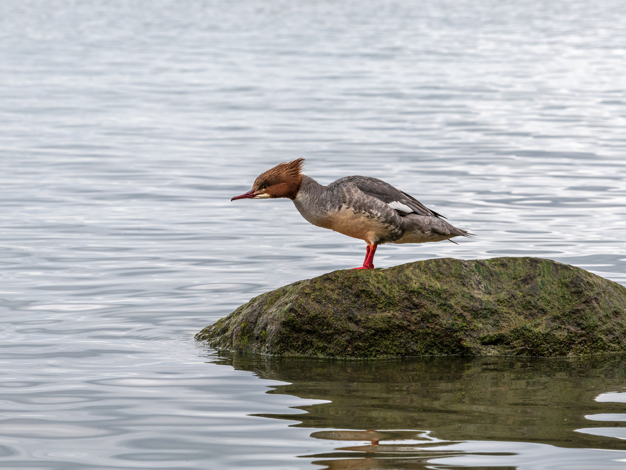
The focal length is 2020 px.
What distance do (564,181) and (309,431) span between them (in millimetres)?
21491

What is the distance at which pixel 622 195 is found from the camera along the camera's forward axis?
3053 centimetres

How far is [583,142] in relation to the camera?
4123 centimetres

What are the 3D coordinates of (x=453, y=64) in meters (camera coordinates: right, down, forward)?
(5.04, -6.12, 72.58)

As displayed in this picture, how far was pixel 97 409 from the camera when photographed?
13.0 meters

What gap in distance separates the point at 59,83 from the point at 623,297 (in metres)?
46.6

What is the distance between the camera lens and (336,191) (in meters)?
15.2

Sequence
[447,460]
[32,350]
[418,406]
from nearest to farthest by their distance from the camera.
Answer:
[447,460]
[418,406]
[32,350]

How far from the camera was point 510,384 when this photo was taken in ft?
45.9

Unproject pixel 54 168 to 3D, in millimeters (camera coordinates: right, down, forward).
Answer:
(-4613, -1181, 36050)

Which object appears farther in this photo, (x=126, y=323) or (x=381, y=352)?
(x=126, y=323)

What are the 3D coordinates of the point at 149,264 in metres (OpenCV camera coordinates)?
(-1.83, 0.33, 22.70)

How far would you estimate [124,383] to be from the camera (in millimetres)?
14168

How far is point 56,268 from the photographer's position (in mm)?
22273

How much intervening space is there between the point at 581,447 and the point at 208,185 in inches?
877

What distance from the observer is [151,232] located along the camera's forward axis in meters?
26.2

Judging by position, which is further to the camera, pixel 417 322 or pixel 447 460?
pixel 417 322

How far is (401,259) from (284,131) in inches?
852

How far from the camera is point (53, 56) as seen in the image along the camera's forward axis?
75.3m

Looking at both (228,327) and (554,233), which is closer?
(228,327)

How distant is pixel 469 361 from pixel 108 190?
17.7 metres

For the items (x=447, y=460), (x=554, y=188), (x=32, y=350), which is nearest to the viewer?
(x=447, y=460)

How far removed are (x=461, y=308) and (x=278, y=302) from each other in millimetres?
1413
